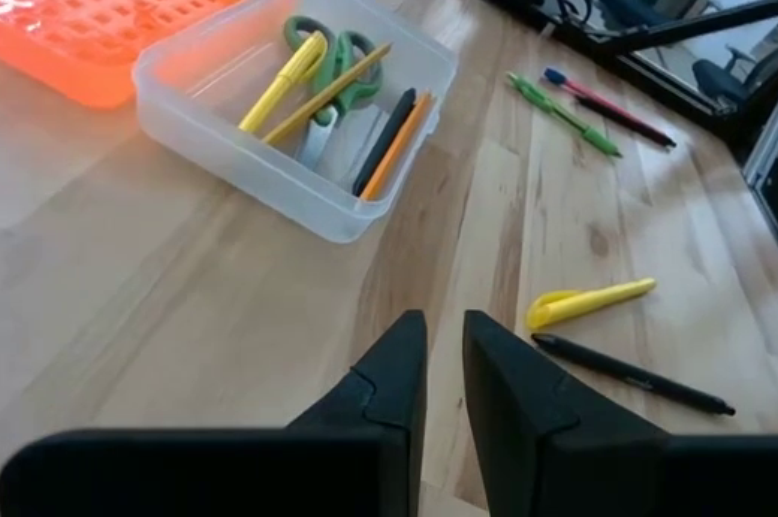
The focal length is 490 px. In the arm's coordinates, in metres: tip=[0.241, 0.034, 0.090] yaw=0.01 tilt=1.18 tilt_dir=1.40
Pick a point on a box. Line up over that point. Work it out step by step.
Box: pixel (204, 73)
Spot straight below the gripper: (324, 487)
Offset right in the image ≈ -0.103 m
Offset up in the image ≈ 0.199 m
Image right, in the arm's axes = (cos(yaw), sin(yaw)) = (cos(0.01), sin(0.01)) = (1.000, 0.010)
Image up, in the arm's axes = (-sin(yaw), cos(yaw)) = (-0.010, 1.000)
Move = offset right × image right + offset up × image up = -0.103 × (1.000, 0.010) + 0.199 × (-0.010, 1.000) = (-0.105, 0.198) m
Target = tip + move = (0.241, 0.034) + (-0.105, 0.198) = (0.136, 0.232) m
Distance to move = √((-0.105)² + 0.198²) = 0.224 m
Lined up already (within 0.02 m)? 0.224 ≥ 0.02, so no
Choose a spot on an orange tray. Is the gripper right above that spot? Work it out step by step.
Orange tray: pixel (68, 29)
Spot straight below the gripper: (324, 487)
Offset right in the image ≈ -0.175 m
Offset up in the image ≈ 0.202 m
Image right, in the arm's axes = (cos(yaw), sin(yaw)) = (cos(0.01), sin(0.01)) = (1.000, 0.010)
Image up, in the arm's axes = (-sin(yaw), cos(yaw)) = (-0.010, 1.000)
Move = offset right × image right + offset up × image up = -0.175 × (1.000, 0.010) + 0.202 × (-0.010, 1.000) = (-0.177, 0.200) m
Target = tip + move = (0.241, 0.034) + (-0.177, 0.200) = (0.064, 0.234) m
Distance to move = √((-0.177)² + 0.200²) = 0.267 m
Lined up (within 0.02 m)? 0.267 ≥ 0.02, so no
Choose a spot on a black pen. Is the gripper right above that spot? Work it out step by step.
Black pen: pixel (560, 347)
Spot straight below the gripper: (324, 487)
Offset right in the image ≈ 0.122 m
Offset up in the image ≈ 0.090 m
Image right, in the arm's axes = (cos(yaw), sin(yaw)) = (cos(0.01), sin(0.01)) = (1.000, 0.010)
Image up, in the arm's axes = (-sin(yaw), cos(yaw)) = (-0.010, 1.000)
Move = offset right × image right + offset up × image up = 0.122 × (1.000, 0.010) + 0.090 × (-0.010, 1.000) = (0.121, 0.091) m
Target = tip + move = (0.241, 0.034) + (0.121, 0.091) = (0.362, 0.125) m
Distance to move = √(0.121² + 0.091²) = 0.151 m
Lined up (within 0.02 m)? 0.151 ≥ 0.02, so no
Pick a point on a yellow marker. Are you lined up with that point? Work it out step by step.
Yellow marker: pixel (560, 305)
Spot straight below the gripper: (324, 487)
Offset right in the image ≈ 0.125 m
Offset up in the image ≈ 0.116 m
Image right, in the arm's axes = (cos(yaw), sin(yaw)) = (cos(0.01), sin(0.01)) = (1.000, 0.010)
Image up, in the arm's axes = (-sin(yaw), cos(yaw)) = (-0.010, 1.000)
Move = offset right × image right + offset up × image up = 0.125 × (1.000, 0.010) + 0.116 × (-0.010, 1.000) = (0.124, 0.117) m
Target = tip + move = (0.241, 0.034) + (0.124, 0.117) = (0.365, 0.151) m
Distance to move = √(0.124² + 0.117²) = 0.170 m
Lined up (within 0.02 m)? 0.170 ≥ 0.02, so no
